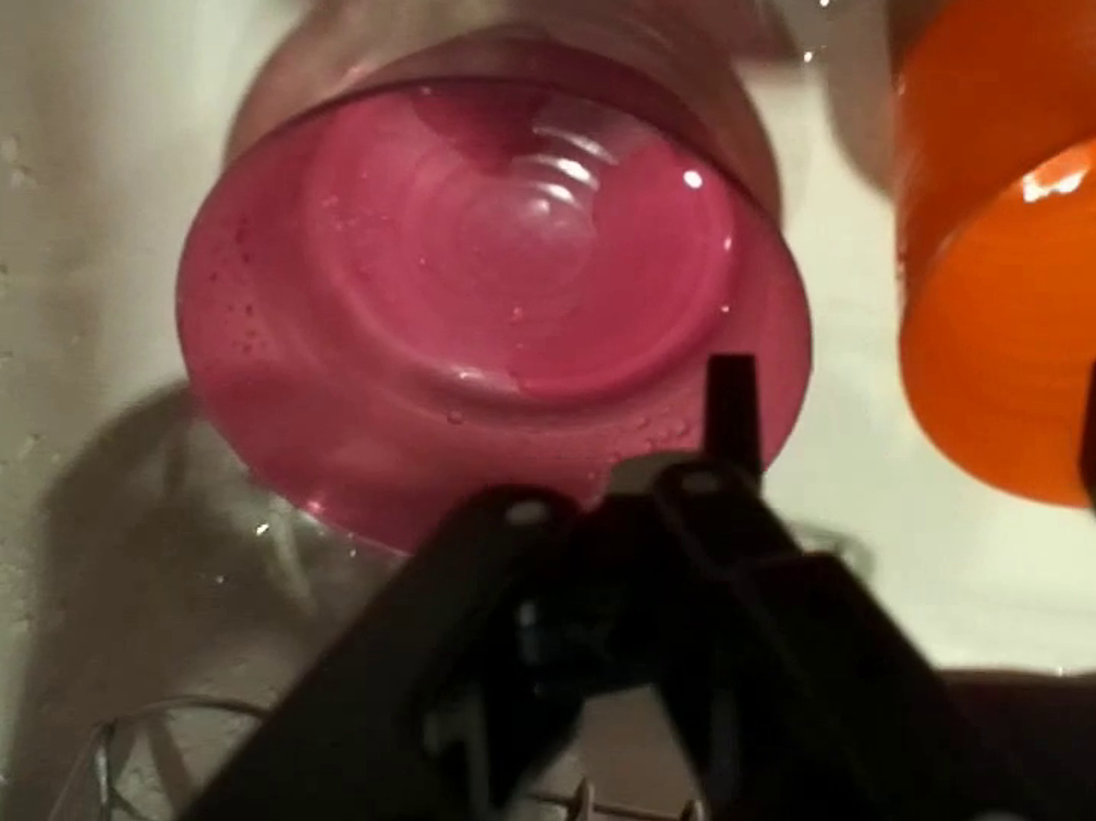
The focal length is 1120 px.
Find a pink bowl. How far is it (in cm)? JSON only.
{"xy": [481, 265], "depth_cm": 25.2}
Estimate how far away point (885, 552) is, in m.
0.31
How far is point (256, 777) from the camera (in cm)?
8.2
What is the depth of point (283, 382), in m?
0.24
